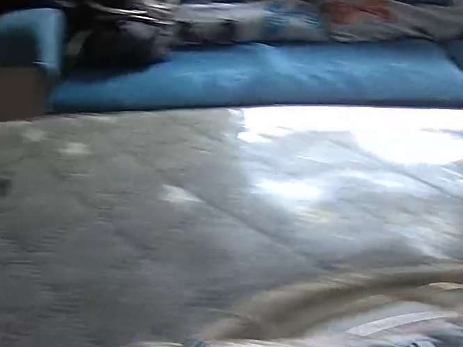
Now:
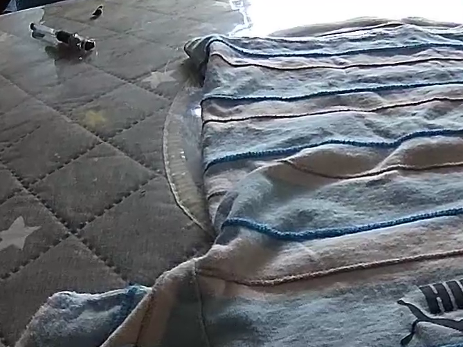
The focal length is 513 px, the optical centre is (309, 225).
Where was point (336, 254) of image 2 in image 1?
out of view
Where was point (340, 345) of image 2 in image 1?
out of view
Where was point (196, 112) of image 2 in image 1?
out of view
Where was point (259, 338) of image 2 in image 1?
out of view
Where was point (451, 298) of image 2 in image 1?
out of view
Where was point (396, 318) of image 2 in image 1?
out of view
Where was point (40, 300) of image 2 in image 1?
out of view
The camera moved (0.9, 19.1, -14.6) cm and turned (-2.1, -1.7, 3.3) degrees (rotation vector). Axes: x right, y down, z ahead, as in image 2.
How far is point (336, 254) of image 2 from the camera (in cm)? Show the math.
Same point in image 1: out of view, so can't triangulate
Depth ≈ 19.1 cm
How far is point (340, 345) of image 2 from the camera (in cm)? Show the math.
Same point in image 1: out of view, so can't triangulate
Depth ≈ 16.0 cm
